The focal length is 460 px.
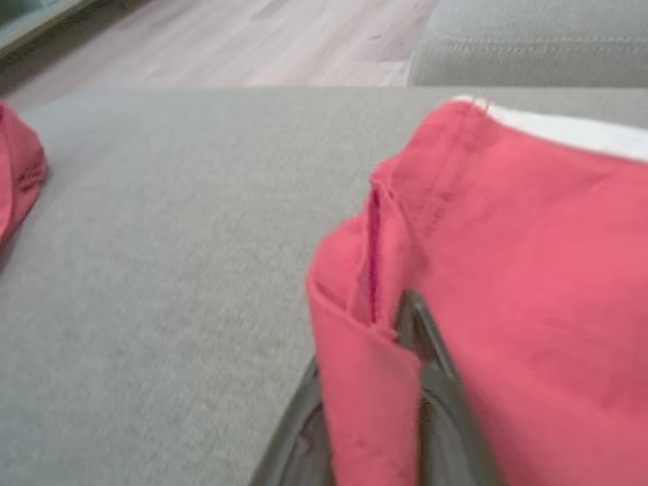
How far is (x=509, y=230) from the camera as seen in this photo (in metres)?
0.159

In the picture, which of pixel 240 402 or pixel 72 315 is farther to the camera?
pixel 72 315

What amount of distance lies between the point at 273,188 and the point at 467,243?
4.96 inches

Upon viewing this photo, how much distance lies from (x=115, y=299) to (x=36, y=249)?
0.289 ft

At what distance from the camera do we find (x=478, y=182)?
0.569ft

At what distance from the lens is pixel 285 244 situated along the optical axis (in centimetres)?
21.6

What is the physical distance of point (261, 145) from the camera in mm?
296

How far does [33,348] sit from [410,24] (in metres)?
1.330

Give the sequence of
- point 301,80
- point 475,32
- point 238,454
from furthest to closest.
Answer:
1. point 301,80
2. point 475,32
3. point 238,454

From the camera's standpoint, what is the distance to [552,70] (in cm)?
39.2

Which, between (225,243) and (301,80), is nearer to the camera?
(225,243)

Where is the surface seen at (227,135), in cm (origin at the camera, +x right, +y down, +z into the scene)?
(-6.3, -7.1, 32.0)

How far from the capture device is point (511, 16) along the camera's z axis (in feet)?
1.363

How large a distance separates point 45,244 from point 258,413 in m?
0.192

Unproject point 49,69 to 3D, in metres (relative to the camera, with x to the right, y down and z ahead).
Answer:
(-1.049, -0.665, 1.913)

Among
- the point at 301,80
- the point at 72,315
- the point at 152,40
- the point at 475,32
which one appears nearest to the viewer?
the point at 72,315

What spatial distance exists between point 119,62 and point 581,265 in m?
1.901

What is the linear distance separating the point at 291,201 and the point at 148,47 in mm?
1791

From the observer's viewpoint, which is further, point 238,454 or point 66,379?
point 66,379

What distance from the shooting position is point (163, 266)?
232 mm

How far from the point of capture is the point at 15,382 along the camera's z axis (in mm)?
209

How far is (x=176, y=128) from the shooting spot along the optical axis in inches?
13.90

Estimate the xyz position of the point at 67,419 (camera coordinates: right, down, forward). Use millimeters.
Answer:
(-99, 69, 185)
